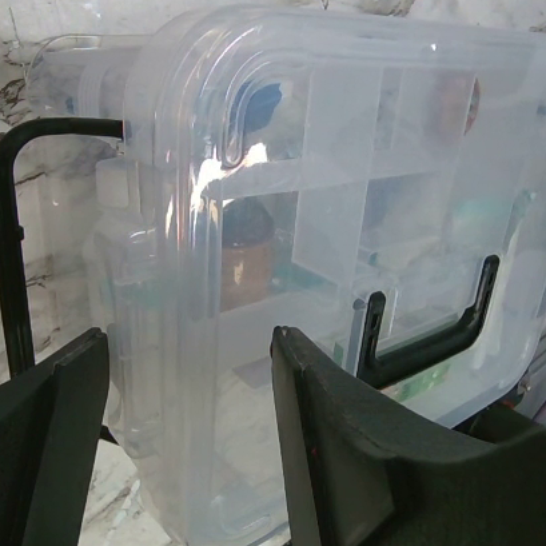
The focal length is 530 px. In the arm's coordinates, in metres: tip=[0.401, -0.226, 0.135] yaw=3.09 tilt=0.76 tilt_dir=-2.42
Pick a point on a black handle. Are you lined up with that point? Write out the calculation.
Black handle: at (386, 369)
Going straight down, the gripper lands at: (189, 337)
Gap right in the image ≈ 0.071 m
Gap up in the image ≈ -0.027 m
Image right, in the arm's axes = (cos(yaw), sin(yaw)) = (cos(3.09), sin(3.09)) = (-0.999, 0.052)
Image up, in the arm's axes = (-sin(yaw), cos(yaw)) = (-0.052, -0.999)
Move = gap right · image right + gap up · image up = 0.071 · (-0.999, 0.052) + (-0.027) · (-0.052, -0.999) = (-0.070, 0.031) m
Target = tip + move = (0.401, -0.226) + (-0.070, 0.031) = (0.331, -0.195) m
Distance to move = √((-0.070)² + 0.031²) = 0.077 m
Lined up (within 0.02 m)? 0.077 ≥ 0.02, so no
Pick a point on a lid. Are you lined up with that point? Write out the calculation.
Lid: at (362, 182)
Going straight down, the gripper lands at: (189, 337)
Gap right in the image ≈ 0.046 m
Gap up in the image ≈ 0.041 m
Image right, in the arm's axes = (cos(yaw), sin(yaw)) = (cos(3.09), sin(3.09)) = (-0.999, 0.052)
Image up, in the arm's axes = (-sin(yaw), cos(yaw)) = (-0.052, -0.999)
Move = gap right · image right + gap up · image up = 0.046 · (-0.999, 0.052) + 0.041 · (-0.052, -0.999) = (-0.048, -0.039) m
Target = tip + move = (0.401, -0.226) + (-0.048, -0.039) = (0.353, -0.265) m
Distance to move = √((-0.048)² + (-0.039)²) = 0.062 m
Lined up (within 0.02 m)? 0.062 ≥ 0.02, so no
